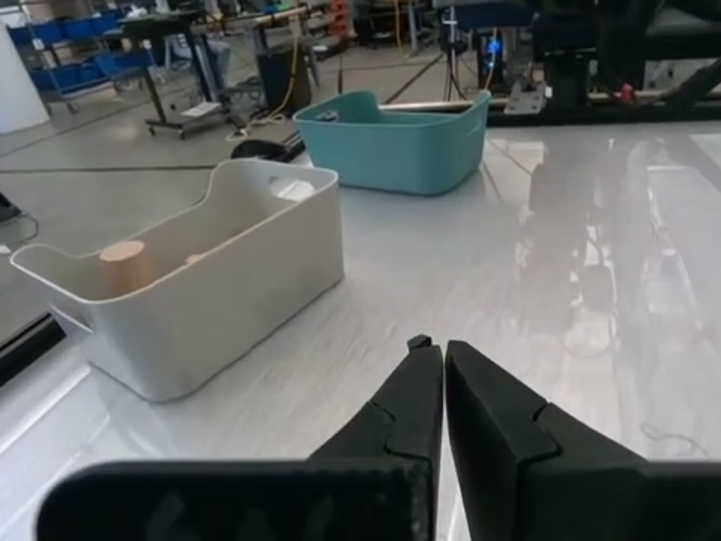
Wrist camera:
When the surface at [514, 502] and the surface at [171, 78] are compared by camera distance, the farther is the surface at [171, 78].
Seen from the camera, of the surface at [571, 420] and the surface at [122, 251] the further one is the surface at [122, 251].
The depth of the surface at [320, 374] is 12.5 inches.
